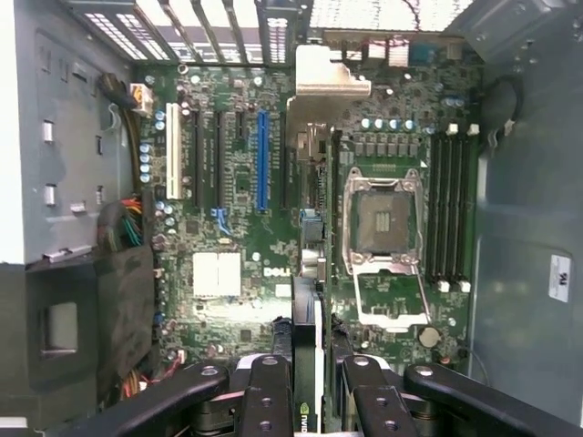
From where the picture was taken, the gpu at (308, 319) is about 0.137 m away.
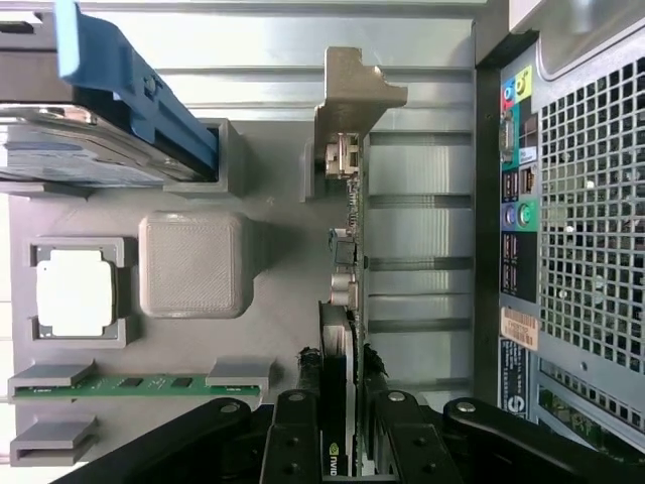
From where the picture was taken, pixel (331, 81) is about 0.111 m away.
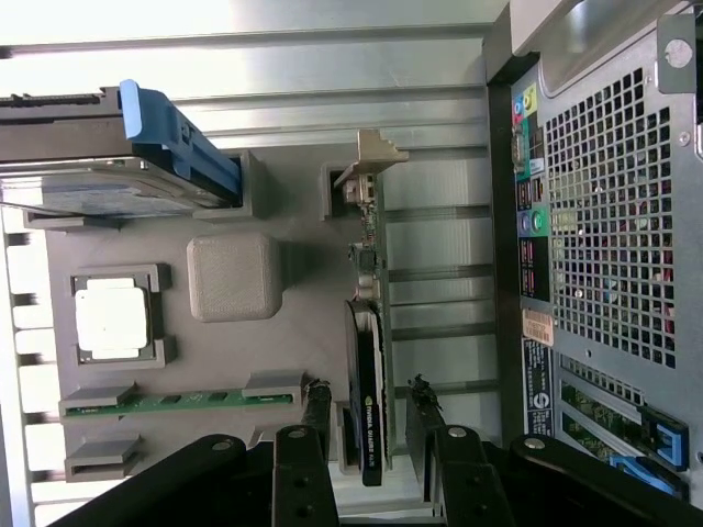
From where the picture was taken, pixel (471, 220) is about 0.288 m away.
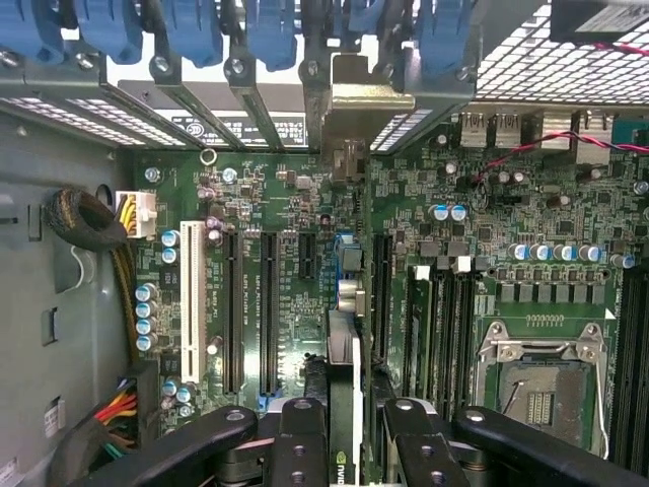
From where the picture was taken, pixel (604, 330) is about 0.228 m away.
